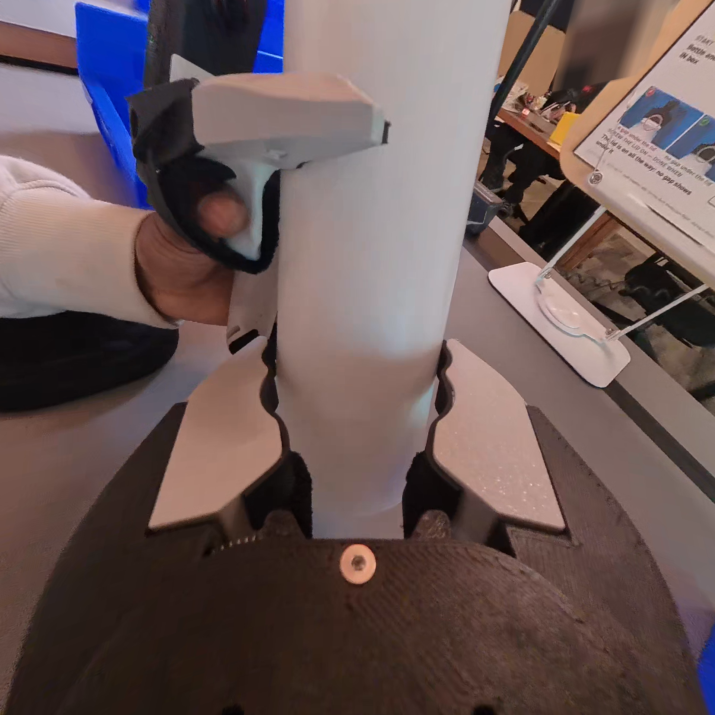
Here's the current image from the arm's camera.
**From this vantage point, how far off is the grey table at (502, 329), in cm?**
About 40.3 cm.

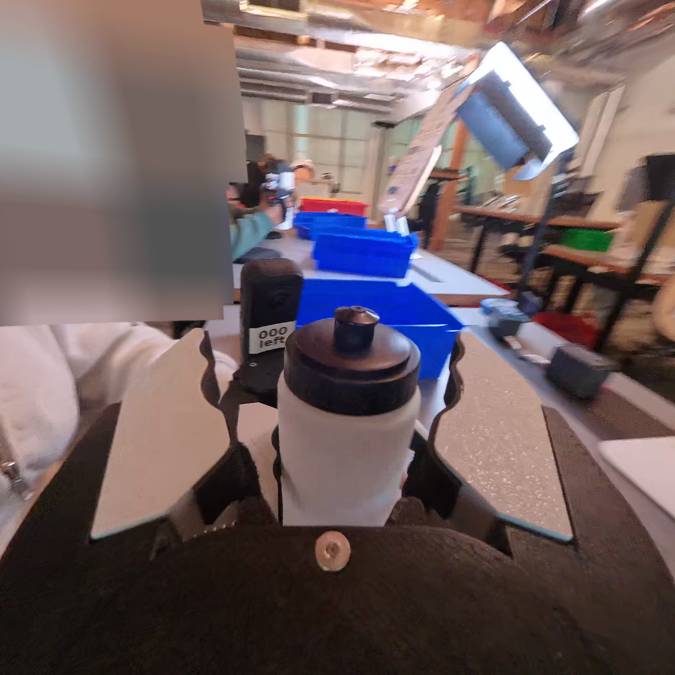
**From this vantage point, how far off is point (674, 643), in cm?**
About 4.4 cm.

